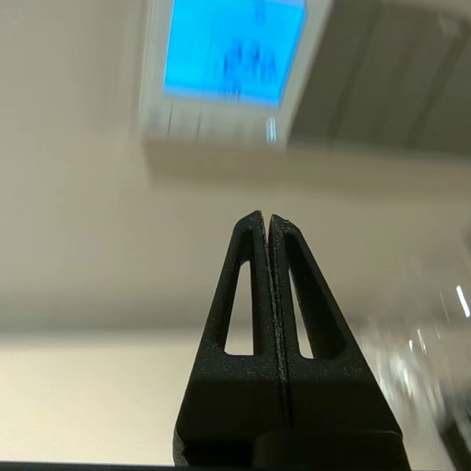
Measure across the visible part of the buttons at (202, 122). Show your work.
Real span ≈ 8.2 cm
Endpoints: (143, 118), (278, 129)
Span in pixels = √((278 − 143)² + (129 − 118)²) = 135 px
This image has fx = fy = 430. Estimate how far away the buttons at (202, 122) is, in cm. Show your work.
Distance from the camera = focal length × real span / span in pixels = 430 × 8.2 / 135 = 26.1 cm
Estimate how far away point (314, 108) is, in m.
0.261
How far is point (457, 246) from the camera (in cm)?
40.3
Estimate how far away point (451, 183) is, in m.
0.349
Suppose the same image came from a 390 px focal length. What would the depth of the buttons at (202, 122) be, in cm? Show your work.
Distance from the camera = focal length × real span / span in pixels = 390 × 8.2 / 135 = 23.7 cm
